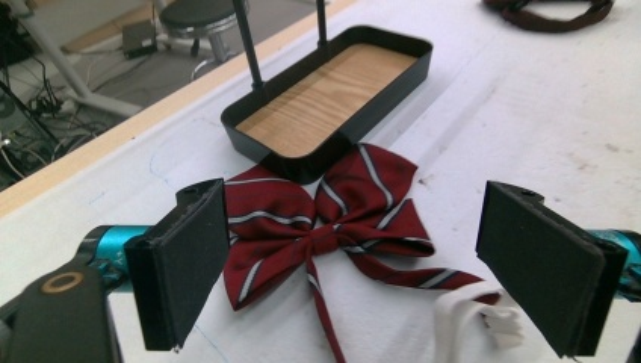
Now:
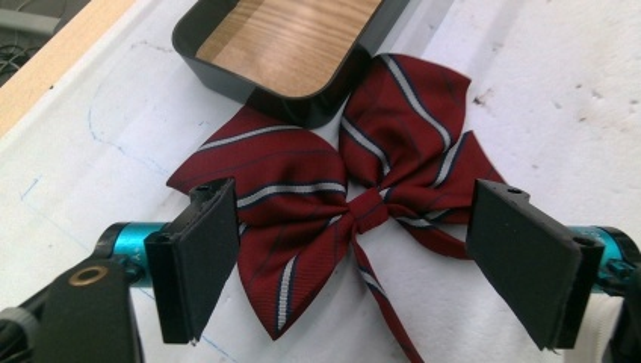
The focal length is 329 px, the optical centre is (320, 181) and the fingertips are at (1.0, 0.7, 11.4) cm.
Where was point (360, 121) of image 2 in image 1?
[332, 182]
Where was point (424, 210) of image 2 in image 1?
[361, 240]
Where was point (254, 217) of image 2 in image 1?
[243, 231]
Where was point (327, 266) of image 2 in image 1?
[284, 267]
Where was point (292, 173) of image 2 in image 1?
[277, 207]
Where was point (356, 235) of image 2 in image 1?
[312, 254]
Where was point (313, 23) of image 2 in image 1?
[317, 119]
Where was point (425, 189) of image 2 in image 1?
[367, 228]
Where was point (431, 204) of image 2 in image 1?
[367, 235]
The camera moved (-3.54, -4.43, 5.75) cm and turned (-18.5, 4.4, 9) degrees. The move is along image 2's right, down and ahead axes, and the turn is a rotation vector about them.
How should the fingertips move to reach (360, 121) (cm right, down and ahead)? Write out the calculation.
Match in image 1: (332, 182)
Lens distortion: small
Without the rotation = (332, 182) rotated by (18.5, -4.4, -9) degrees = (298, 72)
Shift in x = 298 − 360 = -62 px
Pixels from centre = 298 − 320 = -22 px
Depth = (focal length × move right − pixels from centre × move ahead) / shift = (329 × (-3.54) − (-22) × 5.75) / (-62) = (-1164.66 − (-126.5)) / (-62) = -1038.16 / (-62) = 16.7 cm
Right of the camera = (x − centre x) × depth / focal length = (360 − 320) × 16.7 / 329 = 2.0 cm
Down from the camera = (y − centre y) × depth / focal length = (121 − 181) × 16.7 / 329 = -3.0 cm
From the fingertips = (right, down, depth) − fingertips = (2.0, -3.0, 16.7) − (1.0, 0.7, 11.4) = (1.0, -3.7, 5.3) cm
If I closed now, would that point be between the fingertips? no
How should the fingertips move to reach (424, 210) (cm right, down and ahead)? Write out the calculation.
Match in image 1: (361, 240)
Lens distortion: small
Without the rotation = (361, 240) rotated by (18.5, -4.4, -9) degrees = (336, 128)
Shift in x = 336 − 424 = -88 px
Pixels from centre = 336 − 320 = 16 px
Depth = (focal length × move right − pixels from centre × move ahead) / shift = (329 × (-3.54) − 16 × 5.75) / (-88) = (-1164.66 − 92) / (-88) = -1256.66 / (-88) = 14.3 cm
Right of the camera = (x − centre x) × depth / focal length = (424 − 320) × 14.3 / 329 = 4.5 cm
Down from the camera = (y − centre y) × depth / focal length = (210 − 181) × 14.3 / 329 = 1.3 cm
From the fingertips = (right, down, depth) − fingertips = (4.5, 1.3, 14.3) − (1.0, 0.7, 11.4) = (3.5, 0.6, 2.9) cm
If I closed now, would that point be between the fingertips? no
